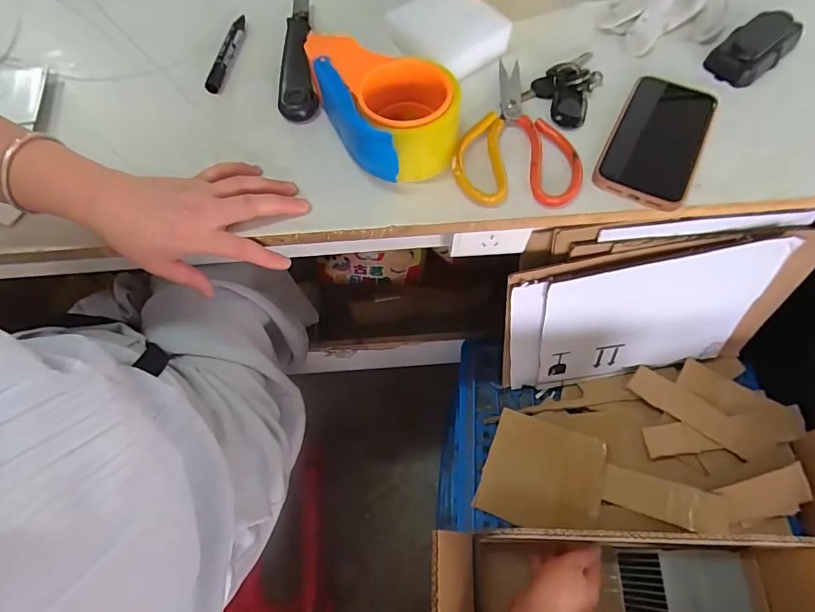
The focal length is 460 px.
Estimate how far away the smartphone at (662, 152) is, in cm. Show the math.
Opposite edges: (674, 83), (632, 200)
Physical size across the line of sight ≈ 11.5 cm
Size in pixels = √((674 - 632)² + (200 - 83)²) = 124 px
Depth = focal length · physical size / size in pixels = 460 · 11.5 / 124 = 42.7 cm
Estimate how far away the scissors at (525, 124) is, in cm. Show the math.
Opposite edges: (501, 58), (501, 203)
Physical size across the line of sight ≈ 13.7 cm
Size in pixels = 203 - 58 = 145 px
Depth = focal length · physical size / size in pixels = 460 · 13.7 / 145 = 43.5 cm
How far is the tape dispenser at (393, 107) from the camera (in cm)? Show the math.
Opposite edges: (314, 87), (460, 87)
Physical size across the line of sight ≈ 13.5 cm
Size in pixels = 460 - 314 = 146 px
Depth = focal length · physical size / size in pixels = 460 · 13.5 / 146 = 42.5 cm
